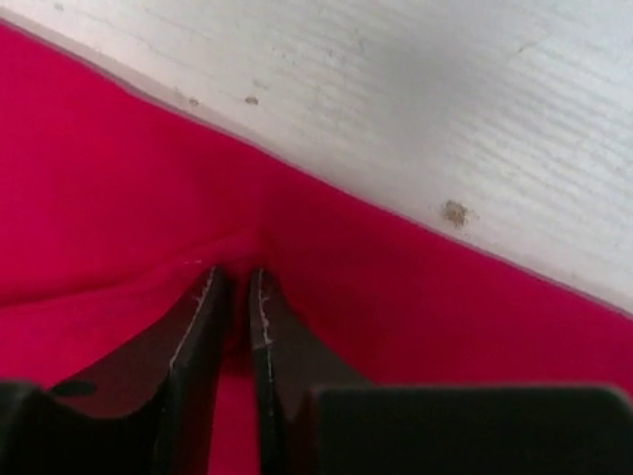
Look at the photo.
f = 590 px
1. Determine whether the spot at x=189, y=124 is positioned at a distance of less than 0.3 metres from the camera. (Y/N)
Y
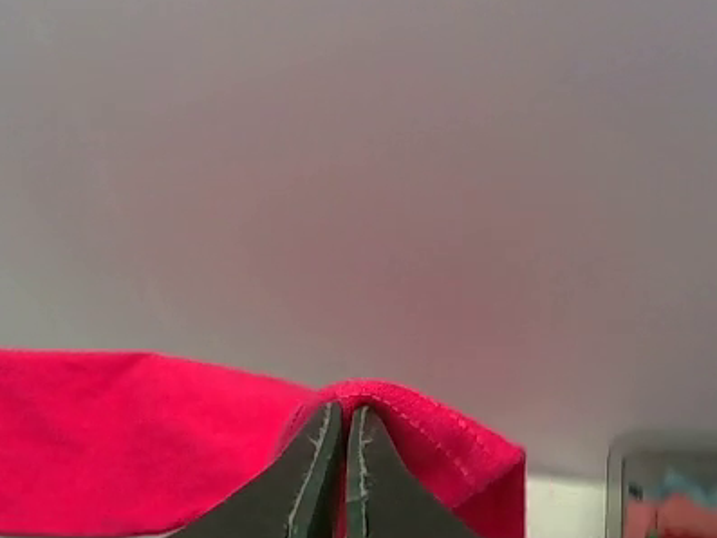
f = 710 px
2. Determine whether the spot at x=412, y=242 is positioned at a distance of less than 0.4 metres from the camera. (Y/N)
N
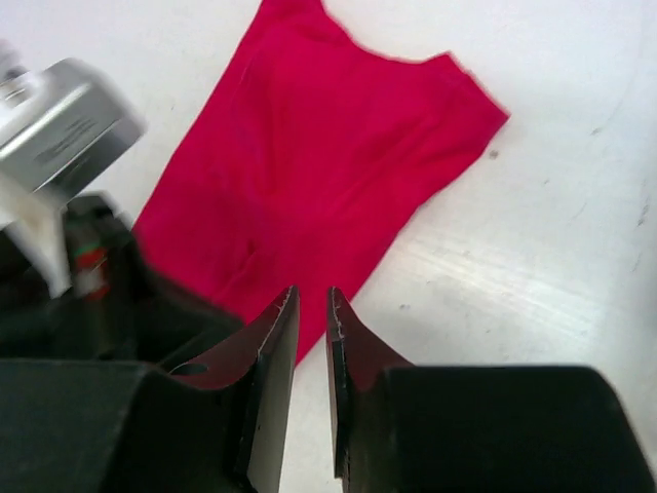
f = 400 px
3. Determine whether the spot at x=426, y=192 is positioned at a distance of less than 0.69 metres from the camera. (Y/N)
Y
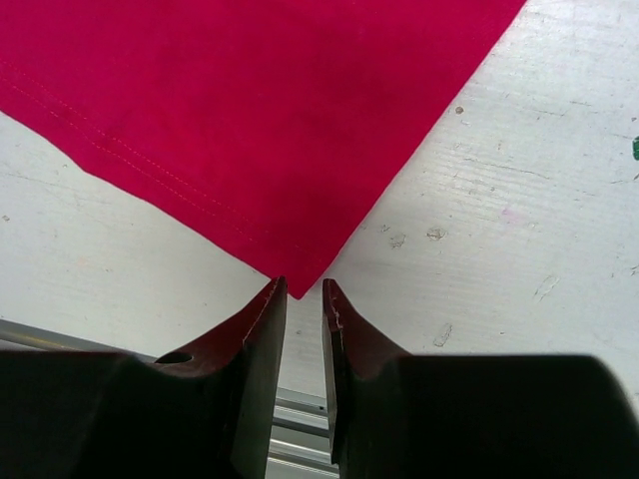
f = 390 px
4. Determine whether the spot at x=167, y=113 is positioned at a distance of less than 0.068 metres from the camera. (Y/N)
N
